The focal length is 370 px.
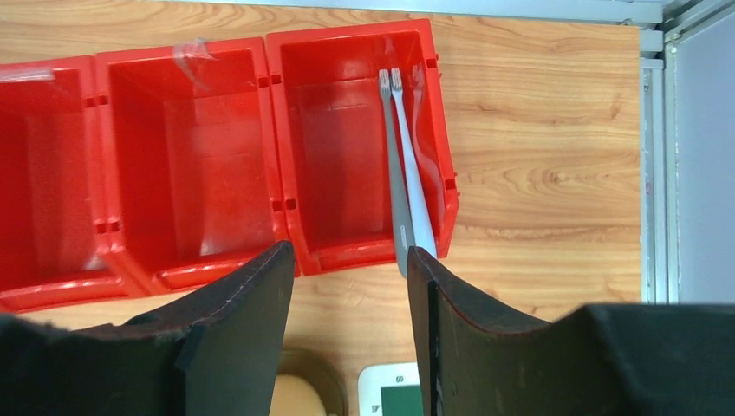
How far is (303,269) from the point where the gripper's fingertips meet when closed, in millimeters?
150

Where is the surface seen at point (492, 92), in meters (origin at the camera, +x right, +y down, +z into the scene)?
(0.121, -0.107, 0.349)

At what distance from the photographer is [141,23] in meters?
0.343

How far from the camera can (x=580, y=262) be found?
0.342 meters

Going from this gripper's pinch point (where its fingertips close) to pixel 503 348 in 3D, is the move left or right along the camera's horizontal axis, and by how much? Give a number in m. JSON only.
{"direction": "right", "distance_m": 0.022}

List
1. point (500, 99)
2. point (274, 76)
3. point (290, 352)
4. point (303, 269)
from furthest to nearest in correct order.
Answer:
point (500, 99)
point (290, 352)
point (303, 269)
point (274, 76)

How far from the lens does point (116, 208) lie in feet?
0.822

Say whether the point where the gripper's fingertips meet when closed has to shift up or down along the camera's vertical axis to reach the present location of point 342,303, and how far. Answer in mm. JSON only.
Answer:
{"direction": "down", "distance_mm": 69}

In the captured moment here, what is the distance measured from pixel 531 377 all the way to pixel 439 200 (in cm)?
23.4

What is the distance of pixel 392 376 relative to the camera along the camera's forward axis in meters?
0.329

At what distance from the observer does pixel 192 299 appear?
8.8cm

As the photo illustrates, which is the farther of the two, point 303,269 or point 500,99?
point 500,99

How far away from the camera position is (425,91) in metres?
0.276

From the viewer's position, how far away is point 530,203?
1.129 feet

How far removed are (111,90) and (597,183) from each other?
41.1 centimetres

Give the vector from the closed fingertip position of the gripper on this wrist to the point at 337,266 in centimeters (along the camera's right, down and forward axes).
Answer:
(-1.5, 3.0, 14.6)

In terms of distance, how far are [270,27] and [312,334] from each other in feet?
0.933

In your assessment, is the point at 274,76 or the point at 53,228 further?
the point at 53,228

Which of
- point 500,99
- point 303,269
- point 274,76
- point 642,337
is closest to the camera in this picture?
point 642,337

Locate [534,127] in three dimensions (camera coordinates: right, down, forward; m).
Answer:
(0.160, -0.073, 0.348)

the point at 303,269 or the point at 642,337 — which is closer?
the point at 642,337

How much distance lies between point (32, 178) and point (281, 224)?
0.247 meters

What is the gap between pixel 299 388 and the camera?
0.272 meters

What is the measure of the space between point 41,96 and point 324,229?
24.4 cm

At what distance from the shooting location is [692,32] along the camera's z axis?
0.369 meters

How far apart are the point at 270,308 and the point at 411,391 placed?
269 mm

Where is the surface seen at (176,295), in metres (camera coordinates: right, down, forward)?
(-0.165, 0.079, 0.326)
